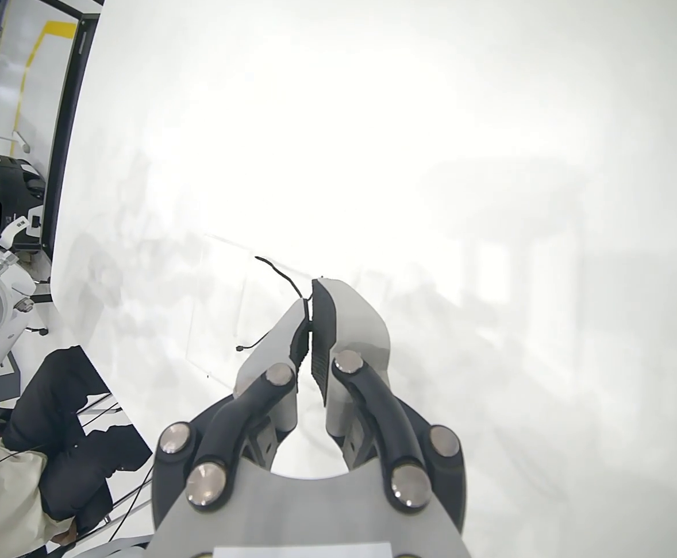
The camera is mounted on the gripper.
How far off is the spot at (x=566, y=359) from whoever took this picture in inches? Just the number. -> 5.3
Hey, which is nearer the camera, the spot at (x=300, y=88) or the spot at (x=584, y=359)? -> spot at (x=584, y=359)
Report the depth value at the spot at (x=250, y=202). Give it in inches. Just the number. -> 8.2
How far off is the spot at (x=88, y=395) from whoever took this picture in inches? Just the number. -> 28.2
Report the depth value at the spot at (x=531, y=53). Give it in inches. Just the number. -> 5.2
